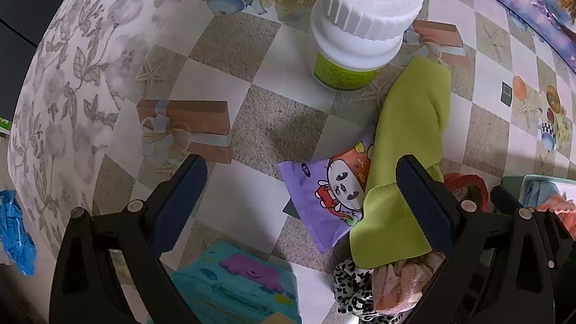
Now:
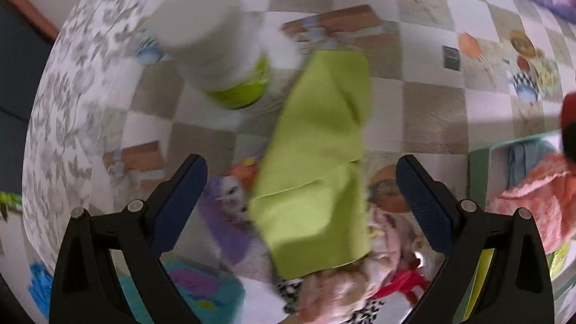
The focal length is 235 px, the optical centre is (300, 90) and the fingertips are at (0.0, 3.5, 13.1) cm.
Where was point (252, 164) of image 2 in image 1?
[362, 152]
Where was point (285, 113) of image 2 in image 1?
[387, 107]
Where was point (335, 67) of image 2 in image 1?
[430, 75]
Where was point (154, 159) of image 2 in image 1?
[216, 122]
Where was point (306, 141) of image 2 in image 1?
[406, 138]
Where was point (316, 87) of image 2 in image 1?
[413, 89]
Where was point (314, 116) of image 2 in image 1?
[411, 115]
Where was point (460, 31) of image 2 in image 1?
[515, 73]
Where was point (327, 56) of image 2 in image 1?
[425, 63]
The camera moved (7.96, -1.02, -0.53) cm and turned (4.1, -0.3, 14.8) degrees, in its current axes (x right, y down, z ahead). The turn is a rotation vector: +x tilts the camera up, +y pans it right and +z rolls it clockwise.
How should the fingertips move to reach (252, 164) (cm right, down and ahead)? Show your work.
Same point in image 1: (362, 152)
Lens distortion: small
With the camera's turn undone = (362, 152) rotated by (-4.1, 0.3, -14.8) degrees = (381, 152)
Disparity in x = 381 - 252 = 129 px
Pixels from centre = 381 - 300 = 81 px
Depth = (focal length * move right - pixels from centre * move ahead) / disparity = (235 * 7.96 - 81 * (-0.53)) / 129 = (1870.6 - (-42.93)) / 129 = 1913.53 / 129 = 14.8 cm
Right of the camera: about -3.2 cm
Down from the camera: about 4.9 cm
From the fingertips = (right, down, depth) - fingertips = (-3.2, 4.9, 14.8) - (0.0, 3.5, 13.1) = (-3.2, 1.4, 1.7) cm
Between the fingers? no
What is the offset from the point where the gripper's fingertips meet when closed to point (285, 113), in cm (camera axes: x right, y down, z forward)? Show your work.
Same point in image 1: (387, 107)
Lens distortion: small
With the camera's turn undone = (387, 107) rotated by (-4.1, 0.3, -14.8) degrees = (392, 101)
Disparity in x = 392 - 285 = 107 px
Pixels from centre = 392 - 300 = 92 px
Depth = (focal length * move right - pixels from centre * move ahead) / disparity = (235 * 7.96 - 92 * (-0.53)) / 107 = (1870.6 - (-48.76)) / 107 = 1919.36 / 107 = 17.9 cm
Right of the camera = (x - centre x) * depth / focal length = (285 - 300) * 17.9 / 235 = -1.1 cm
Down from the camera = (y - centre y) * depth / focal length = (113 - 90) * 17.9 / 235 = 1.8 cm
From the fingertips = (right, down, depth) - fingertips = (-1.1, 1.8, 17.9) - (0.0, 3.5, 13.1) = (-1.1, -1.7, 4.8) cm
Between the fingers? no
